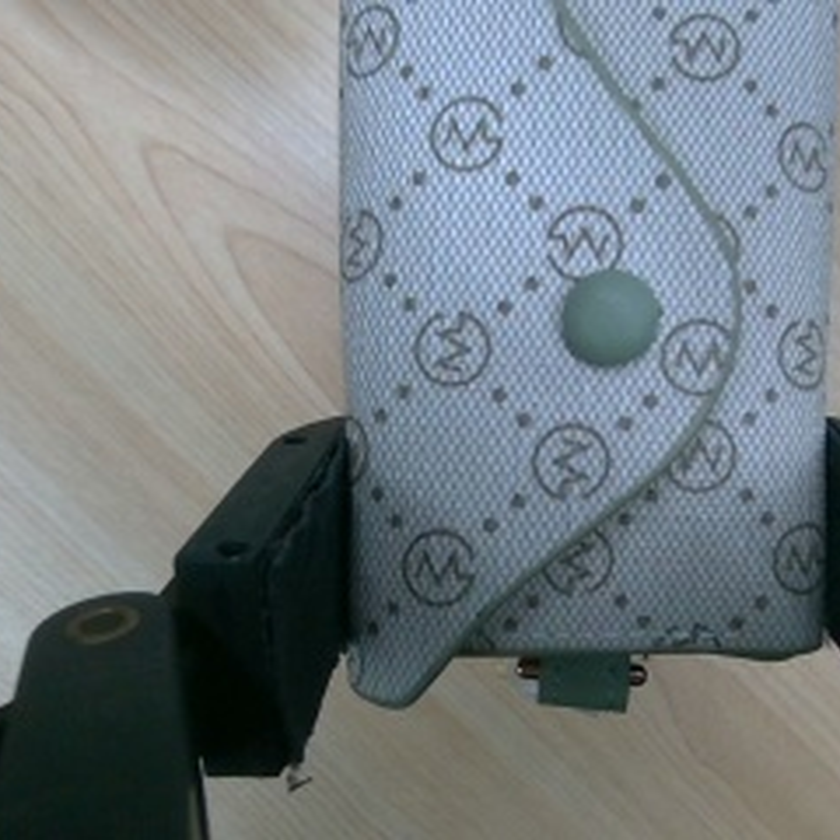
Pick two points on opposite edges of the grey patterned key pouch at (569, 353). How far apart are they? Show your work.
Actual size ≈ 5.5 cm
Edges: (348, 353), (824, 353)
Size in pixels = 824 − 348 = 476 px
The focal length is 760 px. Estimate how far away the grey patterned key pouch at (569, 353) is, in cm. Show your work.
Distance = focal length × actual size / size in pixels = 760 × 5.5 / 476 = 8.8 cm
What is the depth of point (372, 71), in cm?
8.5
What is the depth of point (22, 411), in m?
0.178
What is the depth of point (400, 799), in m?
0.187
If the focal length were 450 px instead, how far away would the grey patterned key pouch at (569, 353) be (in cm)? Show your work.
Distance = focal length × actual size / size in pixels = 450 × 5.5 / 476 = 5.2 cm
